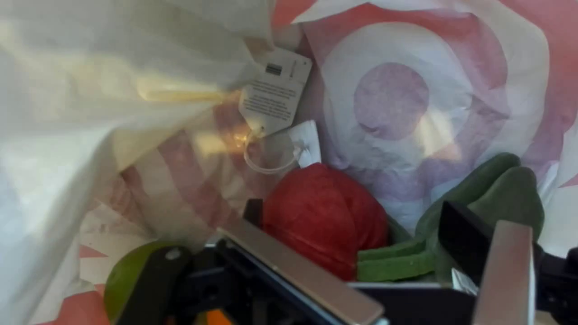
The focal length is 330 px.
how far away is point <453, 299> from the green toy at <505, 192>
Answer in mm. 113
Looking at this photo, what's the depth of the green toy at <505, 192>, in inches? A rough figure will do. 7
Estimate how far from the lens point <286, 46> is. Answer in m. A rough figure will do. 0.18
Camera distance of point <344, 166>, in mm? 203
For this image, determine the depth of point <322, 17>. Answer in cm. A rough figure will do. 17
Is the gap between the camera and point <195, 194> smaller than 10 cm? No.
